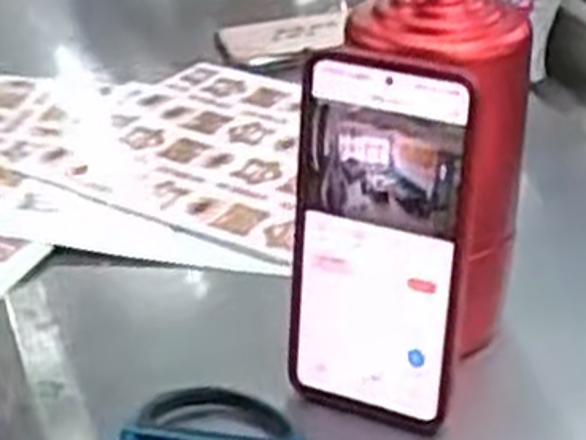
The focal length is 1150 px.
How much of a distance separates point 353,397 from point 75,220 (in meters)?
0.239

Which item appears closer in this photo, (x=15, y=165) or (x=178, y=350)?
(x=178, y=350)

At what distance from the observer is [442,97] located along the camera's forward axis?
0.477 meters

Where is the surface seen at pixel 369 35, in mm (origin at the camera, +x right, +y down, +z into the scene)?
(34, -83, 514)

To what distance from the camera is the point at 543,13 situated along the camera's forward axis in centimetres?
89.4

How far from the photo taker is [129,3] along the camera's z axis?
3.440 feet

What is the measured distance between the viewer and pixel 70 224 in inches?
27.25

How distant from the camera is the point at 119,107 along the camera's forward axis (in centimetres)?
84.5

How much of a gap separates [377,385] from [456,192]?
0.106 meters

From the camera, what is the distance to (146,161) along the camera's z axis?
76.7cm

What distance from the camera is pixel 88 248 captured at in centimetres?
67.9

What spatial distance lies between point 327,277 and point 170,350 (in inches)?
5.97

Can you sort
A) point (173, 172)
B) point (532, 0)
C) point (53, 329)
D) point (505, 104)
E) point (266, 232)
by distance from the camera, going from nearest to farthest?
point (505, 104)
point (53, 329)
point (266, 232)
point (173, 172)
point (532, 0)

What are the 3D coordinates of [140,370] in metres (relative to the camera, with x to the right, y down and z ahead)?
(-0.084, 0.083, 0.639)

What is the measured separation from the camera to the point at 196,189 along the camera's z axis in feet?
2.406

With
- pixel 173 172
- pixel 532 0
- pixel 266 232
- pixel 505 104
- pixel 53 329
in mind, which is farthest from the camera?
pixel 532 0

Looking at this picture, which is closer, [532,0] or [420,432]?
[420,432]

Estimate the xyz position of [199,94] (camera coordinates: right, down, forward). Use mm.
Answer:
(-69, -93, 864)

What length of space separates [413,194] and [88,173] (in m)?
0.318

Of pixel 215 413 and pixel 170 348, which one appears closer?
pixel 215 413

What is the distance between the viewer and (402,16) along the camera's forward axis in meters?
0.527

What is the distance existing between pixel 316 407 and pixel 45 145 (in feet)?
1.066

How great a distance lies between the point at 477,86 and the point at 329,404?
0.175 m
